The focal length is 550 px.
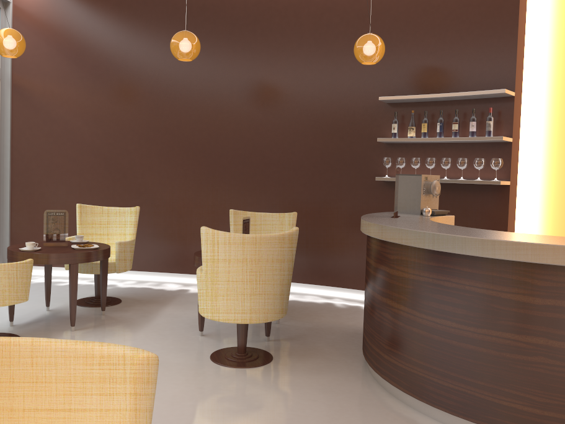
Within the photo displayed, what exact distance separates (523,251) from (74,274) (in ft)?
11.7

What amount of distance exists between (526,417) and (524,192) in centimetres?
380

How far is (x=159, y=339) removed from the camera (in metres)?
4.57

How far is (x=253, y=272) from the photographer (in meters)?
3.81

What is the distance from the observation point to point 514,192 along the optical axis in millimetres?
5533

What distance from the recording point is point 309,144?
655 cm

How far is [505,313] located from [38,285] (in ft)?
17.8

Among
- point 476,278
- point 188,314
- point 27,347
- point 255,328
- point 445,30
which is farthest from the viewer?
point 445,30

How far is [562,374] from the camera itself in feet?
9.05

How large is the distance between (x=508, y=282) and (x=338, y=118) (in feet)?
12.7

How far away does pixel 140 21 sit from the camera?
6896mm

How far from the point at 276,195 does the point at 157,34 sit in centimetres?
254

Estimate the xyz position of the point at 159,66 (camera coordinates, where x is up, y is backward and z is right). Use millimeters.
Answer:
(1836, -6905, -1554)

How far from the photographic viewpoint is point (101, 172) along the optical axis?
7066mm

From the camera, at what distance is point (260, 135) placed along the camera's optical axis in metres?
6.72

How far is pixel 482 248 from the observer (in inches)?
114

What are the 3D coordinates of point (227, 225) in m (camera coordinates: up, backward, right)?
(-0.16, -6.89, -0.69)

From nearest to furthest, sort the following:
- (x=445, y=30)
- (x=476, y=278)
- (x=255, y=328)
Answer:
(x=476, y=278), (x=255, y=328), (x=445, y=30)

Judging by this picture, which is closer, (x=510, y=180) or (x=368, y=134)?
(x=510, y=180)

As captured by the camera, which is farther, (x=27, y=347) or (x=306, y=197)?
(x=306, y=197)

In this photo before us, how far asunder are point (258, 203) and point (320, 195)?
783mm

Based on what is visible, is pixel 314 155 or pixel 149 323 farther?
pixel 314 155

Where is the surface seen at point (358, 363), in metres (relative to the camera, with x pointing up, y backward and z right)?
(-1.14, -4.17, 0.57)
